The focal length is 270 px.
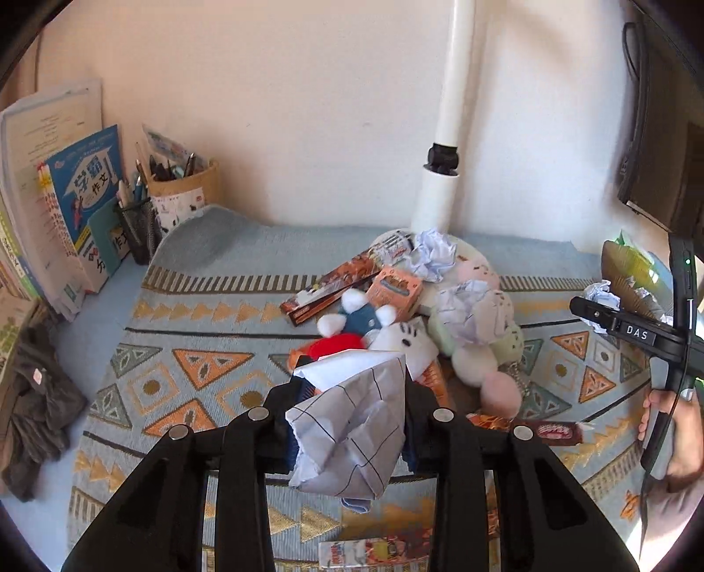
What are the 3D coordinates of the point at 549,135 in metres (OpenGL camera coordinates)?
(0.297, 0.233, -0.267)

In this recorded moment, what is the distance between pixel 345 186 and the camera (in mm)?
339

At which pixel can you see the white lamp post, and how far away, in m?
[444,176], 0.252 m

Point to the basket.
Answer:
(624, 281)

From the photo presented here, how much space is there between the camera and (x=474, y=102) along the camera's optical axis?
0.253m

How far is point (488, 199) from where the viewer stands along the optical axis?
0.347 m

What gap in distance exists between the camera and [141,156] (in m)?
0.269

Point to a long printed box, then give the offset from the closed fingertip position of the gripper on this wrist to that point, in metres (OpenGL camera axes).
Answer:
(335, 288), offset (-0.012, 0.039, -0.119)

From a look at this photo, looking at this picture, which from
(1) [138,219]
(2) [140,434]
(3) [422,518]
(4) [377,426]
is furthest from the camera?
(1) [138,219]

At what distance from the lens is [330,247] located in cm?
33.9

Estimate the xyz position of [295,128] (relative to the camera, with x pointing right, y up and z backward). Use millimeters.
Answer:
(-66, 201, -283)

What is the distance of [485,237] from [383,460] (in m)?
0.396

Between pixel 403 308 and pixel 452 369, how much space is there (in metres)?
0.067

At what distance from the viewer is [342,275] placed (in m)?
0.256

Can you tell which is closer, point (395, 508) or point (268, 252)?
point (395, 508)

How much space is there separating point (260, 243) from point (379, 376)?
0.968 feet

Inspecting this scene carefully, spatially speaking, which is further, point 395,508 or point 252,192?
point 252,192

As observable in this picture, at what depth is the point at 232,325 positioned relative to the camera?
0.783ft

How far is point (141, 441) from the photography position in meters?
0.142

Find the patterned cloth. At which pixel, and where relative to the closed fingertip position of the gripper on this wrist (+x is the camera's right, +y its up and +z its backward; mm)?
(185,273), offset (-195, 59, -150)

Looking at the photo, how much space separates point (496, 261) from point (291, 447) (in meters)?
0.361
